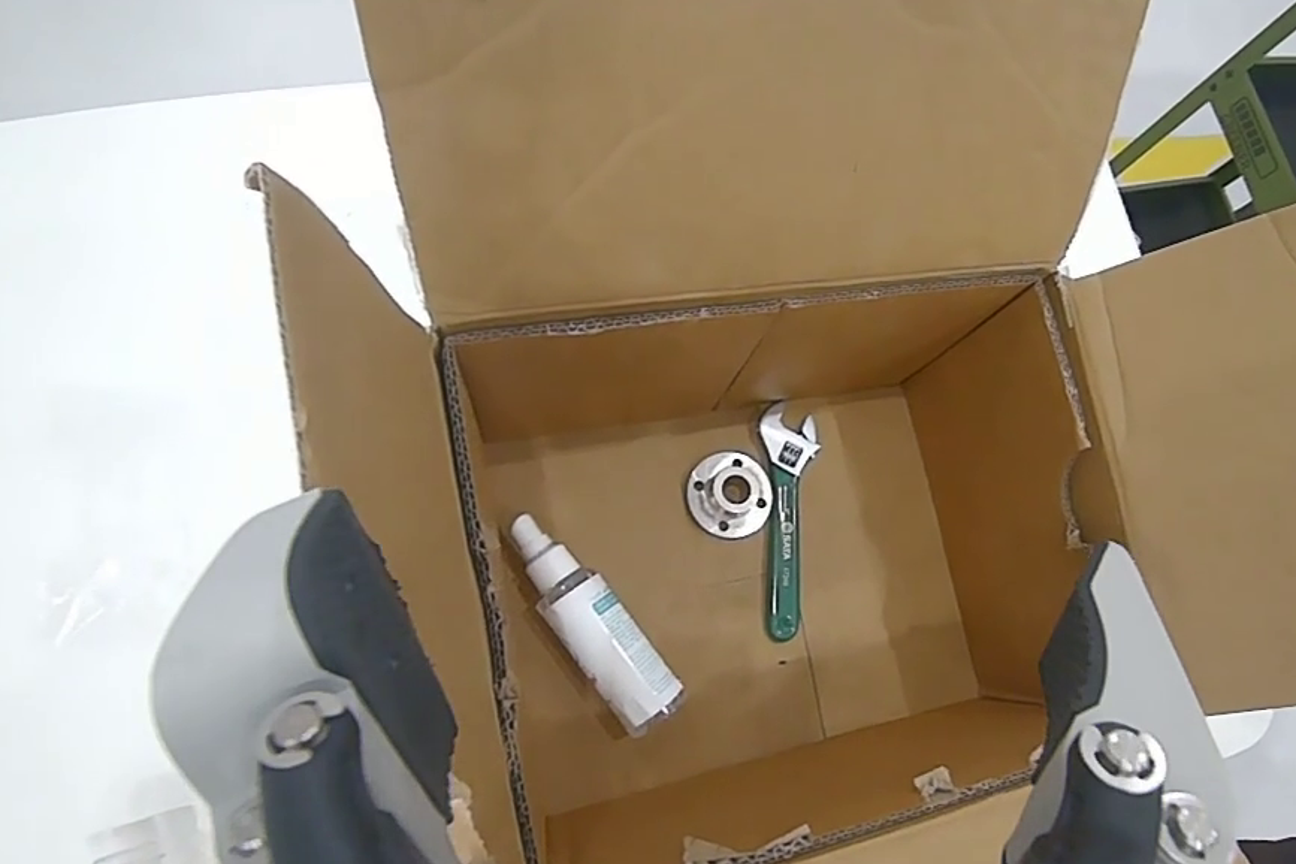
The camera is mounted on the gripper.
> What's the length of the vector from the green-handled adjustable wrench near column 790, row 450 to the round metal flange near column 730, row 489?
4.4 cm
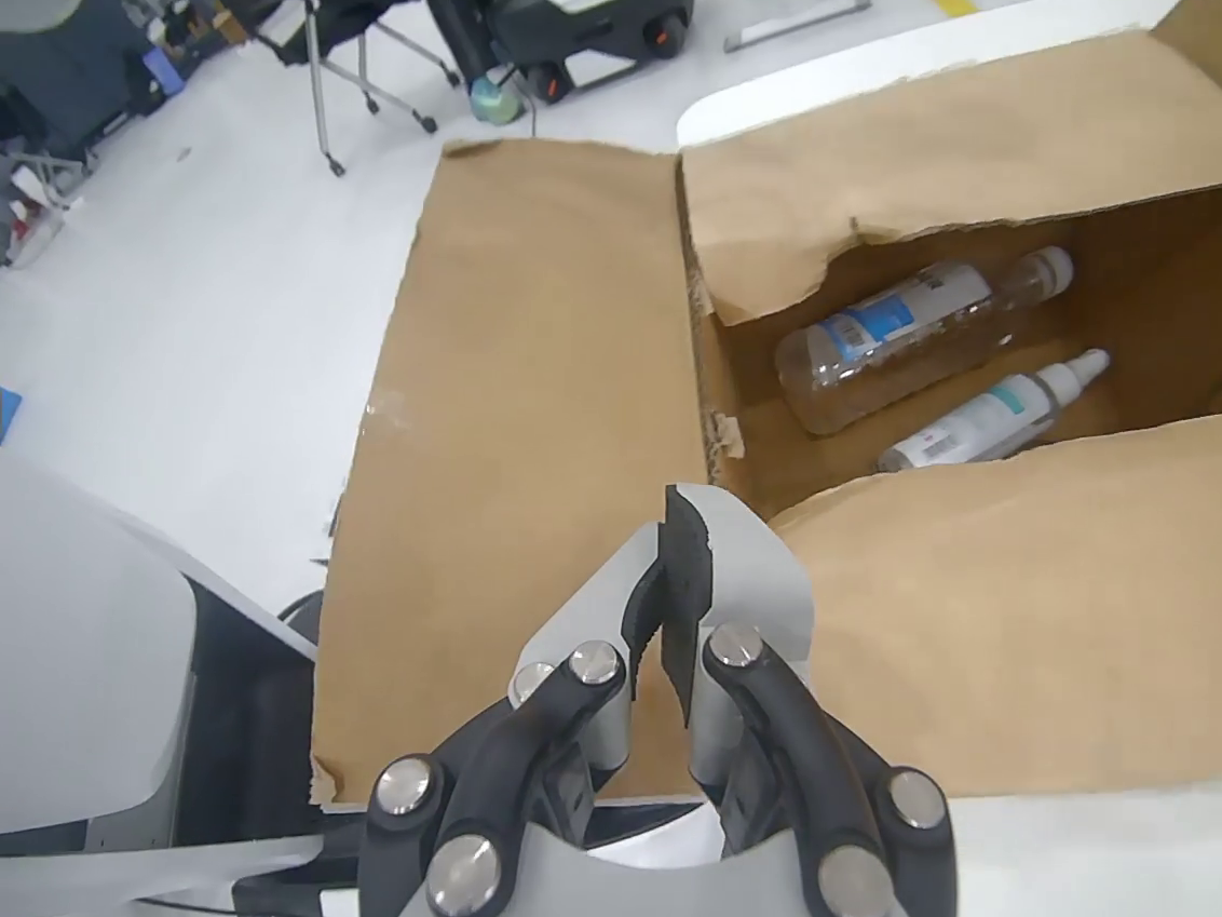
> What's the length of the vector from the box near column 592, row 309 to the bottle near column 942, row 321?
20.5 cm
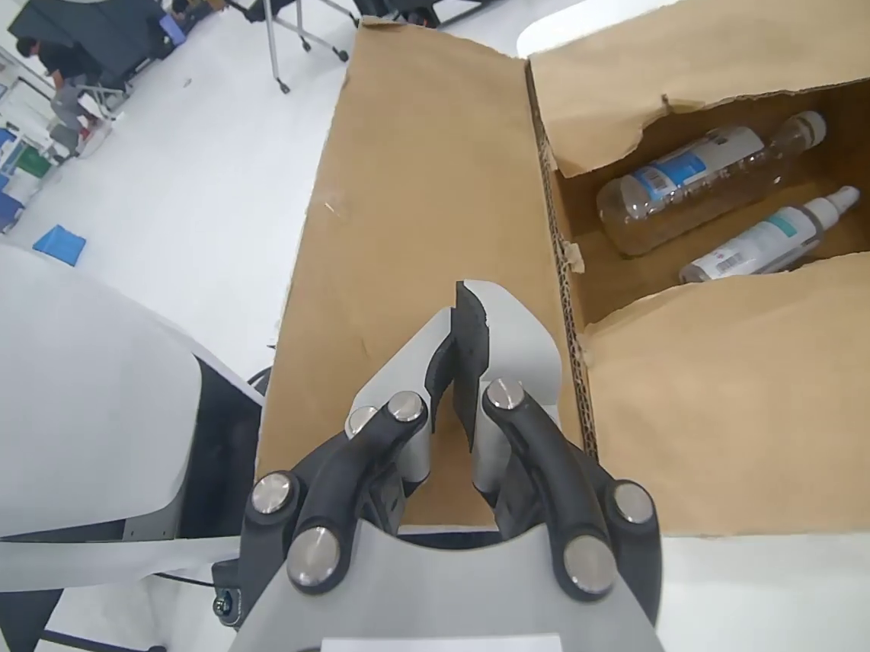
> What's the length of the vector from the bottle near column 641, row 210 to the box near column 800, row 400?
19.5 cm
